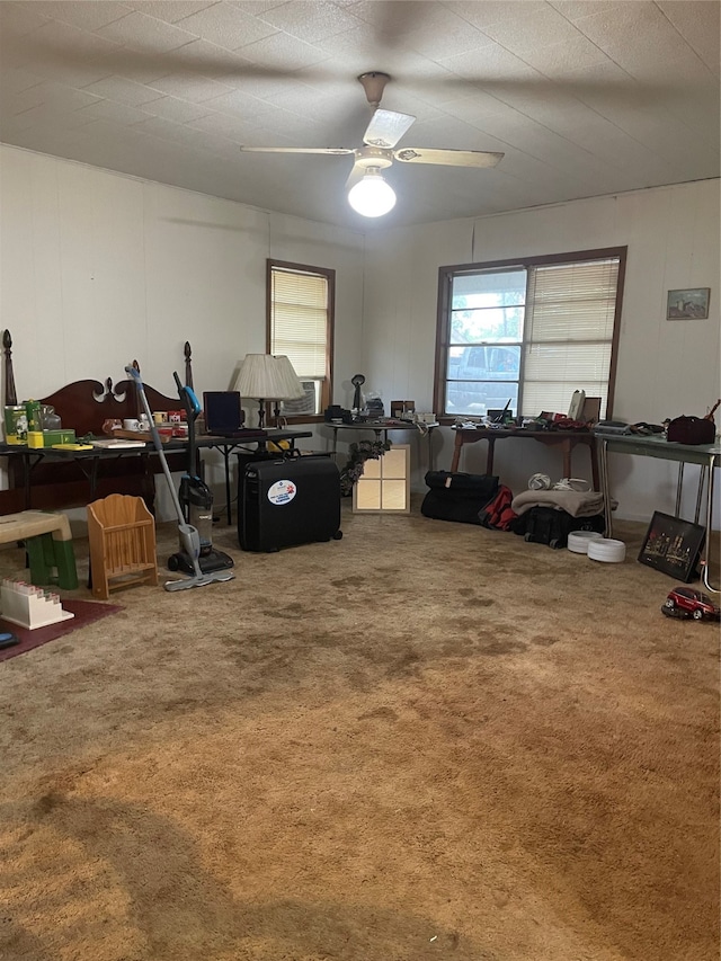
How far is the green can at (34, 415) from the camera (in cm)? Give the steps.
Edge pixels: (33, 400), (36, 430)
True size ≈ 20.5 cm
Apparent size = √((36 − 33)² + (430 − 400)²) = 30 px
Focal length ≈ 650 px
Distance from the camera = focal length × true size / apparent size = 650 × 20.5 / 30 = 444.2 cm
